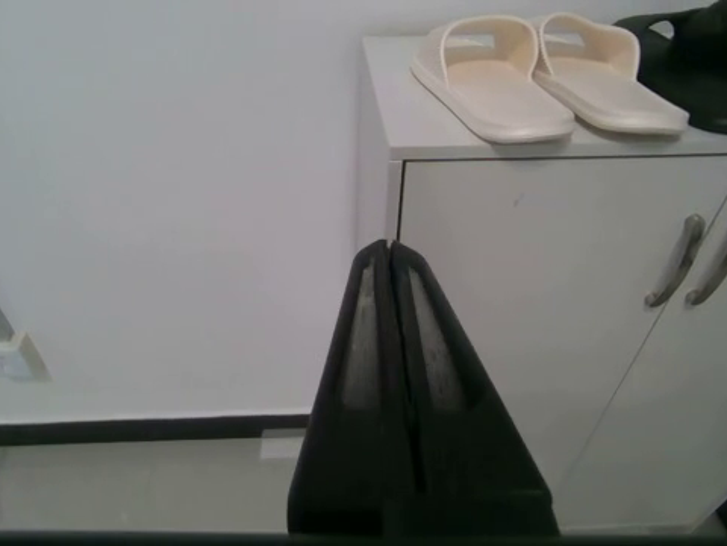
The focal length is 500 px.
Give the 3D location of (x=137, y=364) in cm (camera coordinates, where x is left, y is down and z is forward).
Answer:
(34.1, 13.8, 72.0)

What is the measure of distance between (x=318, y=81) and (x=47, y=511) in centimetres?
76.5

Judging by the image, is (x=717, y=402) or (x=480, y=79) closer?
(x=480, y=79)

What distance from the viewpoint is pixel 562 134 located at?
0.905ft

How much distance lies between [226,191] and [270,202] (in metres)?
0.051

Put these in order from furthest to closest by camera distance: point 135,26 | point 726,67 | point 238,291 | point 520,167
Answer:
point 238,291 > point 135,26 > point 726,67 > point 520,167

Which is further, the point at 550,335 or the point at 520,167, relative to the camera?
the point at 550,335

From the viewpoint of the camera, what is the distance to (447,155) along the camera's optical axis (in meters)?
0.279

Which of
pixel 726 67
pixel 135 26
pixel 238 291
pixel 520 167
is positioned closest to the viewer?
pixel 520 167

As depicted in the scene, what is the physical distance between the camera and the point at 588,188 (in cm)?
30.7

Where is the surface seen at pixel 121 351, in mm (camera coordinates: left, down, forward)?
(354, 114, 699)

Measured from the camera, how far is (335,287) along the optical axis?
2.145ft

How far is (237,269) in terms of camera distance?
62.6 cm

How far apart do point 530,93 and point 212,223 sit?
39.7cm

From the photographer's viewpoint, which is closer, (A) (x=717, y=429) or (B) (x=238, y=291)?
(A) (x=717, y=429)

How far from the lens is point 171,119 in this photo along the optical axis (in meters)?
0.502

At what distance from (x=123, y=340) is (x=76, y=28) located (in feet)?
1.352

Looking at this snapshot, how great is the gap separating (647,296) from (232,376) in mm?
582

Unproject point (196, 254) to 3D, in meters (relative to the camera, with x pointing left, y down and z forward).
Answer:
(0.210, -0.023, 0.606)

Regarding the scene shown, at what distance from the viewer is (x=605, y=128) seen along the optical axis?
28.7 cm

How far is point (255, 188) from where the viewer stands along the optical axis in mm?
557

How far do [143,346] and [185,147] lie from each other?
1.062 ft

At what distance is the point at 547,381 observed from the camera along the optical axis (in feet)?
1.422
